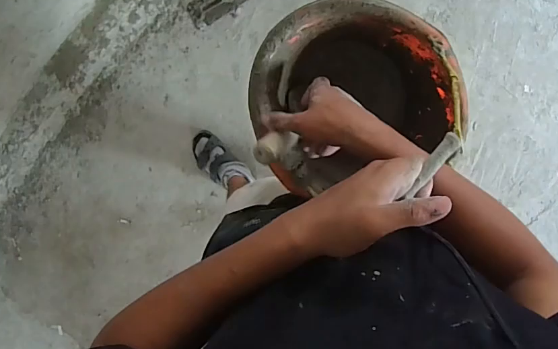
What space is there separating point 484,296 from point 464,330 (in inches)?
1.56

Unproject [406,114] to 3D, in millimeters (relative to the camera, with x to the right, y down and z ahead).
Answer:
(204, -96, 641)

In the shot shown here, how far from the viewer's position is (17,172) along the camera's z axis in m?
1.451

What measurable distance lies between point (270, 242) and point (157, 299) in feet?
0.401

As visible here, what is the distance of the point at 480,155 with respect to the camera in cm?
136.6

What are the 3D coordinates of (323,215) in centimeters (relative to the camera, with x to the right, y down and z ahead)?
(3.6, 3.3, 33.2)

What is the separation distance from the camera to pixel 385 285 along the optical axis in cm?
34.1

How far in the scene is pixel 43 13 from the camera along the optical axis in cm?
107.0

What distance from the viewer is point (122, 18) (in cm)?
132.3

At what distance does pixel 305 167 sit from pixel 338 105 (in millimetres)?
125

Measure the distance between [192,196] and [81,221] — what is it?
0.478 meters

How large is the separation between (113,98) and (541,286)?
1.452 meters

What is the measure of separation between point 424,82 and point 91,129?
1.258 meters

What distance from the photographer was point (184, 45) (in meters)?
1.394

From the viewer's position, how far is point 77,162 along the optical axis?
1.470 meters

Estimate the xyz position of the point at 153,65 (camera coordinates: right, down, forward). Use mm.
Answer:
(-448, -394, 1411)

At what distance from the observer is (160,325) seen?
1.140 feet

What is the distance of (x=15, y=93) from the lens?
49.83 inches
